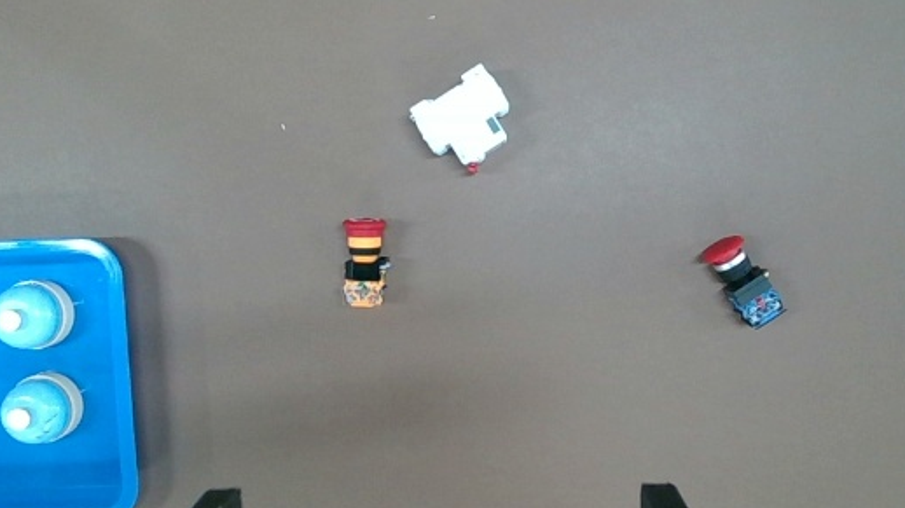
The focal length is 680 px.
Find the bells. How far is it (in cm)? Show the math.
Location: (28, 313)
Opposite edges: (32, 281), (32, 348)
Span in pixels = 348 − 281 = 67 px
Real span ≈ 6.0 cm
Distance = focal length × real span ÷ span in pixels = 680 × 6.0 ÷ 67 = 60.9 cm
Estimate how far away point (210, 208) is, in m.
0.62
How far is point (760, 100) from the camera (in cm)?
59.9
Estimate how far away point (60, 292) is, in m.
0.62
